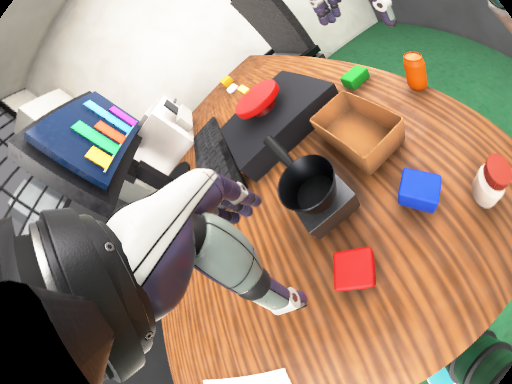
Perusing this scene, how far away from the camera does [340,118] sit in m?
0.407

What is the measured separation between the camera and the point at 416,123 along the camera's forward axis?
268 mm

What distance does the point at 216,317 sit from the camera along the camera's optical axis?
0.384m

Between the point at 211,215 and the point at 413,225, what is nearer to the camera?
the point at 211,215

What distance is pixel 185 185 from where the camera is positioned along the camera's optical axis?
92 millimetres

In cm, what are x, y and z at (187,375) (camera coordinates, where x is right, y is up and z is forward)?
(-20.3, -54.3, 33.2)

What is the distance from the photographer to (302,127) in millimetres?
439

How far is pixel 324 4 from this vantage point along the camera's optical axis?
0.158 meters

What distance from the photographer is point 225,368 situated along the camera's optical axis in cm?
29.3

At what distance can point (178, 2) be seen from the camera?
1.057 meters

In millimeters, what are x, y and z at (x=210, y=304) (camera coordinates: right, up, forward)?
(-119, -293, 415)

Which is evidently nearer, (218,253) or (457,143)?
(218,253)

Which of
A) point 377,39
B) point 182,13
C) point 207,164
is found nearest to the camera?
point 207,164

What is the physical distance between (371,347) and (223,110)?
3.639 feet

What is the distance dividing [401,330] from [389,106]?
448 mm

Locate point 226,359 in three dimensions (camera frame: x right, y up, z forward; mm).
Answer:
(-68, -388, 305)

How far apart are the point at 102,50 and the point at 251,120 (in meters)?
2.100

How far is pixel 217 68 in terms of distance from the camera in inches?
67.19

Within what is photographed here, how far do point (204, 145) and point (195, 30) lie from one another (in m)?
1.603

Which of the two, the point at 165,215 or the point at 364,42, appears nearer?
the point at 165,215

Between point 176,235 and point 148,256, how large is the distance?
0.048ft

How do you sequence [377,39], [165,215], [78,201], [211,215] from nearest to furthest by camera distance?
[165,215] < [211,215] < [78,201] < [377,39]

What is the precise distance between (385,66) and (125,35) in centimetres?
266.6
